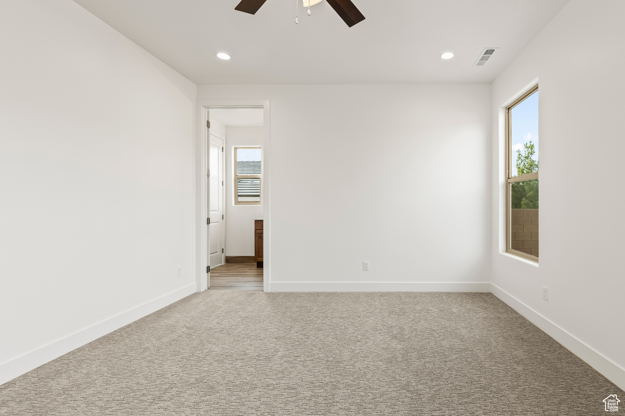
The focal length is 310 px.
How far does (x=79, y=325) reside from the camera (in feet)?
7.86

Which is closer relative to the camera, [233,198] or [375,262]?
[375,262]

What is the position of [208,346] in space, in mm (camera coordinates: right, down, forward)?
(-810, 1080, 2383)

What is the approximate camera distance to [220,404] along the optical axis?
167cm

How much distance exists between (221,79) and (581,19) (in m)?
3.46

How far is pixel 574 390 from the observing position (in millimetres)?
1794

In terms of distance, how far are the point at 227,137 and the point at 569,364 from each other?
19.8 ft

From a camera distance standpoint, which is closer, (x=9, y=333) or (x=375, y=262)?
(x=9, y=333)

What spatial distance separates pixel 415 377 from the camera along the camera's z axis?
193 centimetres

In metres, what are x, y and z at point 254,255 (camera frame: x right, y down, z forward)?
(-1.19, 0.97, 6.25)

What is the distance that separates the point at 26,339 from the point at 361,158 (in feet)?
11.5

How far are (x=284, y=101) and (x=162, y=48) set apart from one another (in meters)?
1.48

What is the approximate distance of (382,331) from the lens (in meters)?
2.65

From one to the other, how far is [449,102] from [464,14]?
5.10 ft

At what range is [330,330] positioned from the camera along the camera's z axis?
2697mm

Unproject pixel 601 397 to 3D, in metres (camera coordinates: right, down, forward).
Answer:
(1.63, 1.07, 1.73)

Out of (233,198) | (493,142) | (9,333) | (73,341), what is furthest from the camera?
(233,198)

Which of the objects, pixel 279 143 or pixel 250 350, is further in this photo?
pixel 279 143

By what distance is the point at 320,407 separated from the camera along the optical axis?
164 cm

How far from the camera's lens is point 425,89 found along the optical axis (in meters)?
3.91

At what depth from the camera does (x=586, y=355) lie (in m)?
2.13

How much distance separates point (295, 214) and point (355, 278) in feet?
3.73

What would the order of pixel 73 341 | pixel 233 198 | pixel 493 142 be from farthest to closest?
pixel 233 198, pixel 493 142, pixel 73 341
